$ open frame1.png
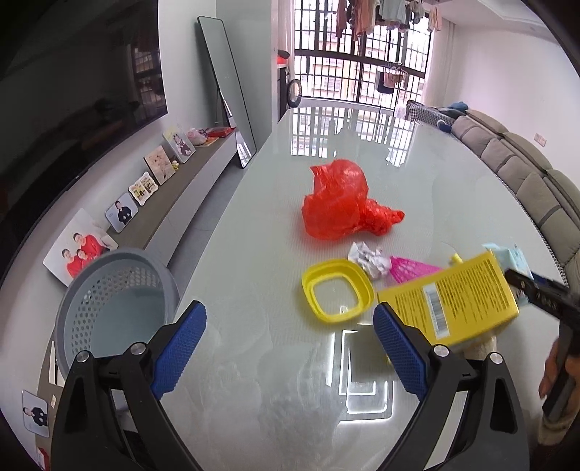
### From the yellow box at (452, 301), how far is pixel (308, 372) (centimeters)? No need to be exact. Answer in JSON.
{"value_cm": 14}

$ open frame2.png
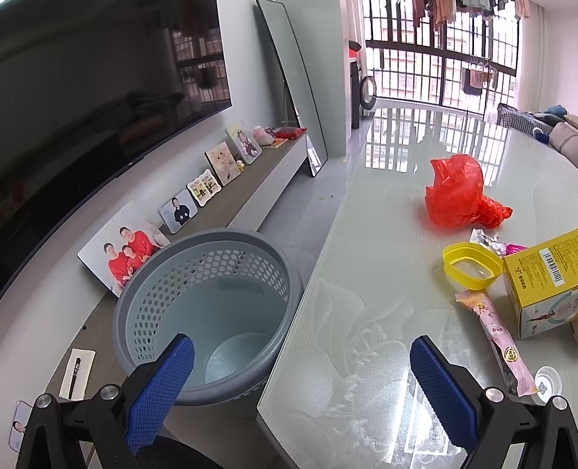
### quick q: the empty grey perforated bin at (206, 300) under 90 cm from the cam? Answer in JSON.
{"value": true}

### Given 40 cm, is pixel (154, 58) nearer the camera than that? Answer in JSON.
{"value": false}

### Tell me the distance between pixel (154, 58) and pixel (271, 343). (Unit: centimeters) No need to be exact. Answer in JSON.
{"value_cm": 104}

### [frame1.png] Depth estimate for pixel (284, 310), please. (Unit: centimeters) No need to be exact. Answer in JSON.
{"value_cm": 23}

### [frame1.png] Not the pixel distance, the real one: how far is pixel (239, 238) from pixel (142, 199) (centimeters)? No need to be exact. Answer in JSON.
{"value_cm": 94}

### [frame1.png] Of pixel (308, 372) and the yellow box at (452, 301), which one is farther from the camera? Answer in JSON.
{"value": "pixel (308, 372)"}

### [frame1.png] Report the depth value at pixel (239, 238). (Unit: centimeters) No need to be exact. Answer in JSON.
{"value_cm": 30}

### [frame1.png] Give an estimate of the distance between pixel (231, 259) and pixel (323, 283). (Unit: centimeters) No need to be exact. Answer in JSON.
{"value_cm": 12}

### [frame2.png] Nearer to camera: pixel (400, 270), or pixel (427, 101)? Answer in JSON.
{"value": "pixel (400, 270)"}

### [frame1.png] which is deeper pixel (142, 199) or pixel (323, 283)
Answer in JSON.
{"value": "pixel (142, 199)"}

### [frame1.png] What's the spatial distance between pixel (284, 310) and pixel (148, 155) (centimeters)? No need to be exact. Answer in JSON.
{"value_cm": 117}

